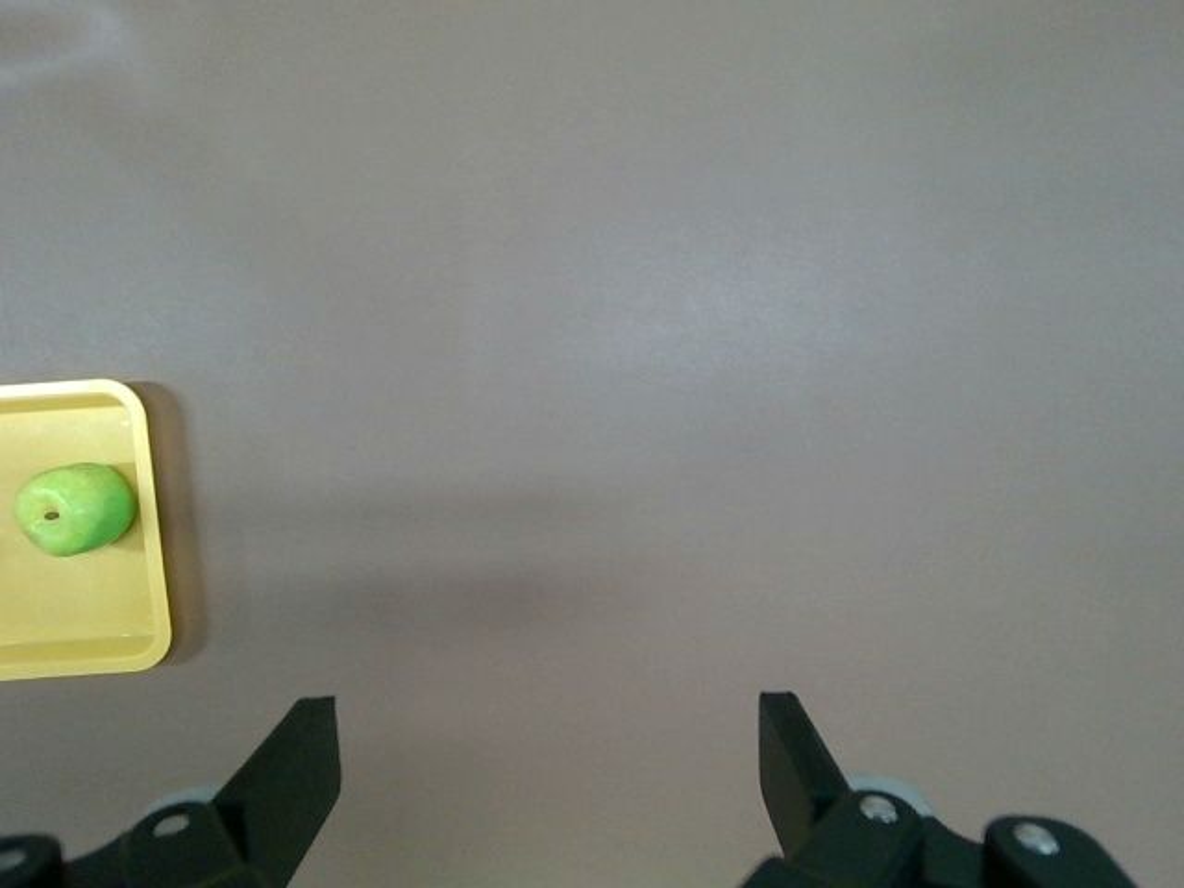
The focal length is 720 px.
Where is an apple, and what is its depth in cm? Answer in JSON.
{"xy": [76, 509], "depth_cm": 58.2}
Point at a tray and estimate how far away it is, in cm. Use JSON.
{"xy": [76, 620], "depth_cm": 66.5}
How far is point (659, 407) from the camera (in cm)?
64.3
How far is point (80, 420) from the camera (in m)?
0.644
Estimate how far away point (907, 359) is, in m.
0.635
